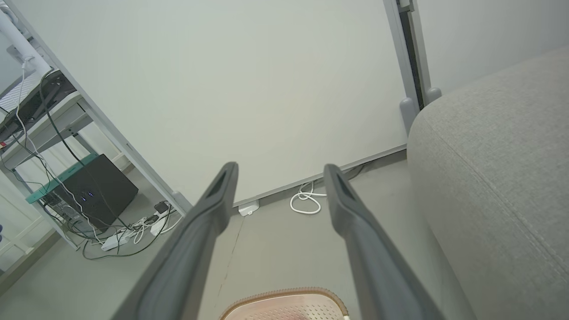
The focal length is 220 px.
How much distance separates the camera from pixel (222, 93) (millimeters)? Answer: about 702 mm
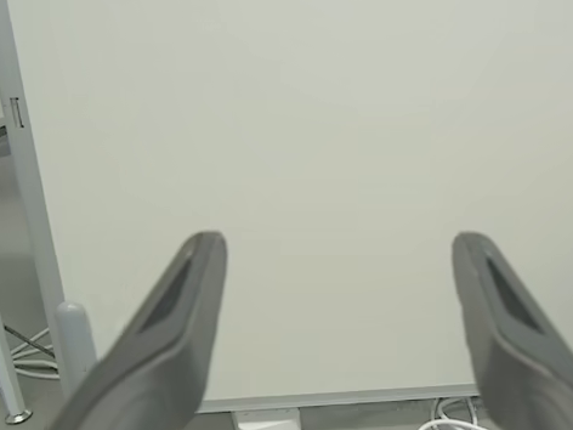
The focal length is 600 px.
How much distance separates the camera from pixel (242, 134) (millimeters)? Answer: about 722 mm
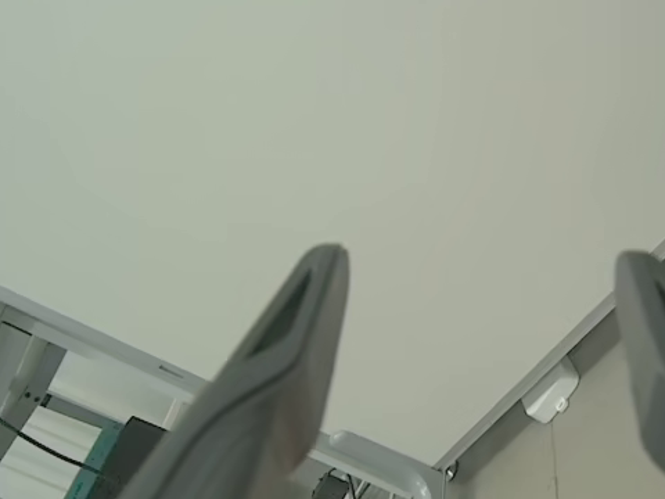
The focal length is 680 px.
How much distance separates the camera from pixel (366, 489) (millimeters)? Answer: about 1462 mm
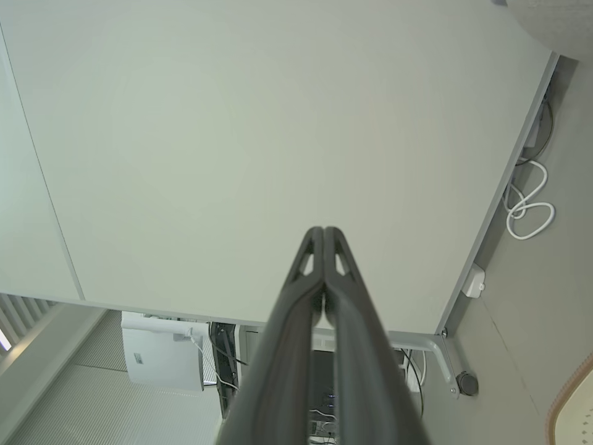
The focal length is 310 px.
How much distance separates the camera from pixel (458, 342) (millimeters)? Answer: about 960 mm
